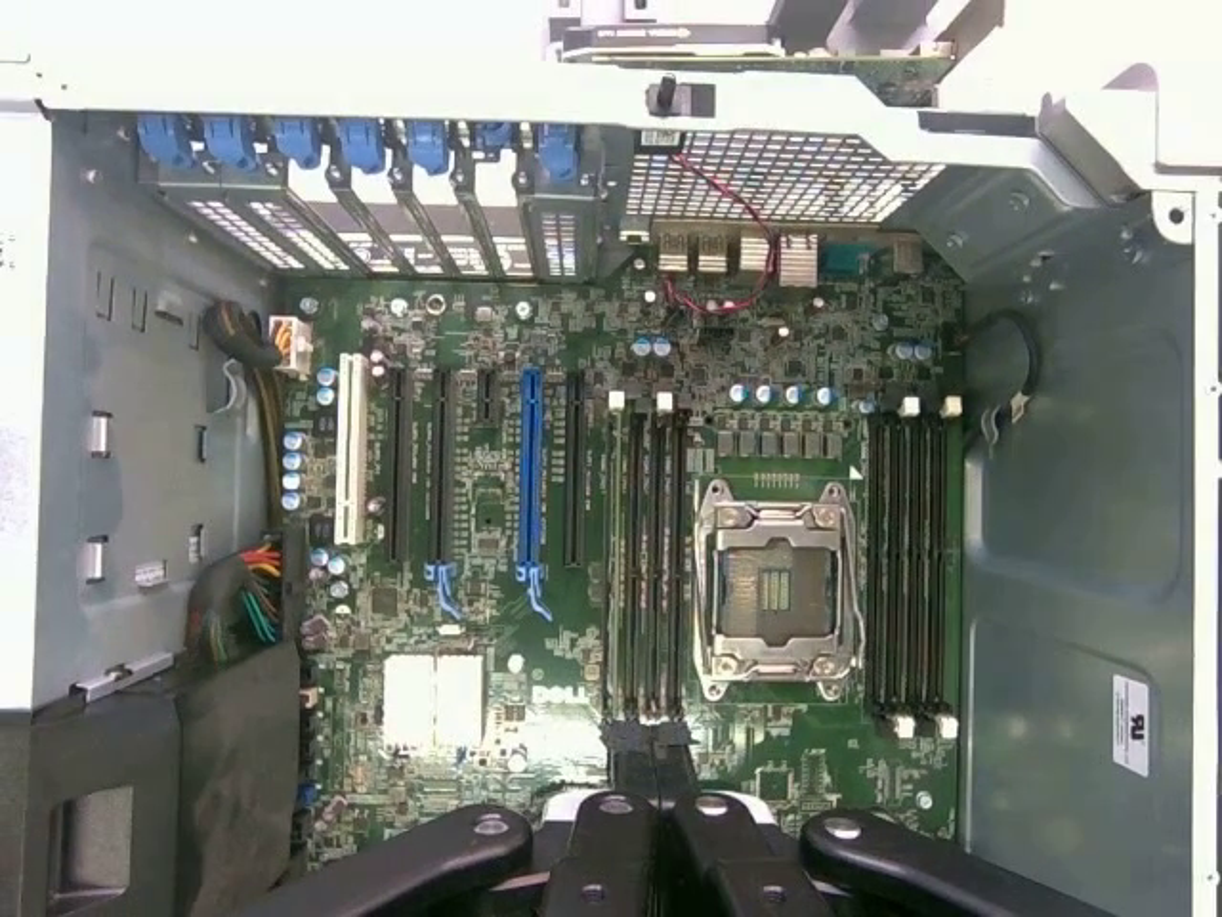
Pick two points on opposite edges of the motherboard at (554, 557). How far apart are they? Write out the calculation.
Actual size ≈ 30.7 cm
Endpoints: (311, 568), (960, 541)
Apparent size = √((960 - 311)² + (568 - 541)²) = 650 px
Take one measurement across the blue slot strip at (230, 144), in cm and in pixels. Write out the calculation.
Actual size ≈ 1.5 cm
Endpoints: (205, 144), (252, 144)
Apparent size = 252 - 205 = 47 px
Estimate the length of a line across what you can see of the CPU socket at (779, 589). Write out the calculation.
Actual size ≈ 8.3 cm
Endpoints: (779, 503), (779, 681)
Apparent size = 681 - 503 = 178 px
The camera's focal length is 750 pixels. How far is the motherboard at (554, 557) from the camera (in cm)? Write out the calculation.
Distance from the camera = focal length · actual size / apparent size = 750 · 30.7 / 650 = 35.4 cm
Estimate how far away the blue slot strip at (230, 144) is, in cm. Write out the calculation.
Distance from the camera = focal length · actual size / apparent size = 750 · 1.5 / 47 = 23.9 cm
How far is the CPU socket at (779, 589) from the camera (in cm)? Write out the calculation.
Distance from the camera = focal length · actual size / apparent size = 750 · 8.3 / 178 = 35.0 cm
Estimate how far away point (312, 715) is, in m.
0.347
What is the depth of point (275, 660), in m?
0.304
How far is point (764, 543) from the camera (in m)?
0.351
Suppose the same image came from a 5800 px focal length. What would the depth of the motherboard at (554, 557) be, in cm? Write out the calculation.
Distance from the camera = focal length · actual size / apparent size = 5800 · 30.7 / 650 = 273.9 cm
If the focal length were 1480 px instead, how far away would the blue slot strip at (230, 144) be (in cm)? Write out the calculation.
Distance from the camera = focal length · actual size / apparent size = 1480 · 1.5 / 47 = 47.2 cm
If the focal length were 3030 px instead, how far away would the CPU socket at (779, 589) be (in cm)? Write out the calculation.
Distance from the camera = focal length · actual size / apparent size = 3030 · 8.3 / 178 = 141.3 cm
